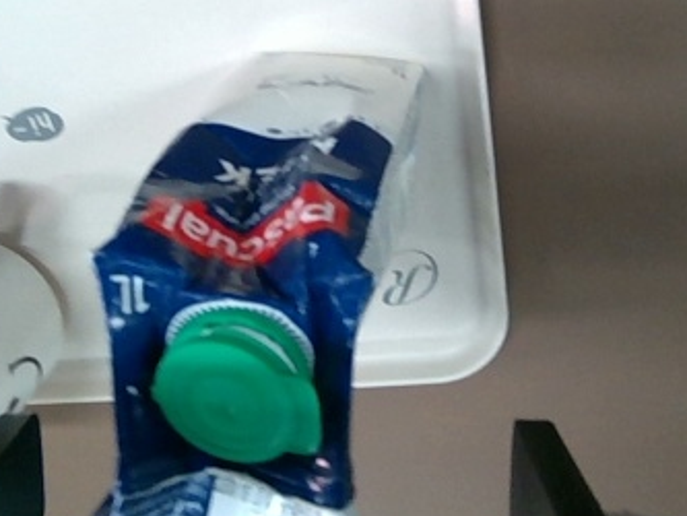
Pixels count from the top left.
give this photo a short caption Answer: a blue pascual carton with a green cap sits over a white tray.
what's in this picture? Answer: a blue and white carton with a red pascual label and a green cap is in front of a white tray on a brownish surface, with dark gripper tips at the bottom edge.
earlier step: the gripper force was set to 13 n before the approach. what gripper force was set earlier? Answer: 13 n
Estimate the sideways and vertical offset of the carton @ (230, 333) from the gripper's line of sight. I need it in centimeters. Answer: left by 1.0 and up by 2.5
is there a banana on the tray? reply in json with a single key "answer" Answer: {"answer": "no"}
